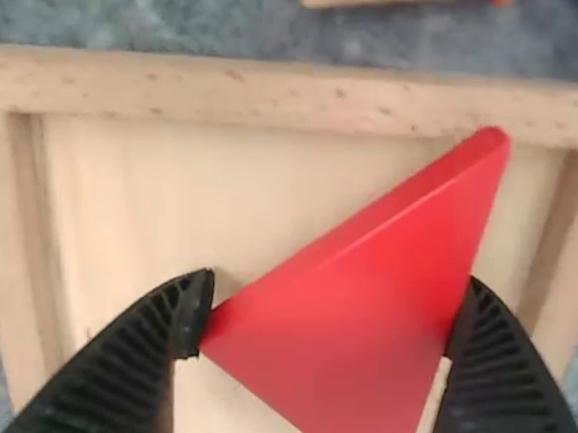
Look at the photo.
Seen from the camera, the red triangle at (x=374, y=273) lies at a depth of 102mm.
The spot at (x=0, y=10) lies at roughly 98mm from the camera.
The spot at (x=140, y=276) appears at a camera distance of 122mm.
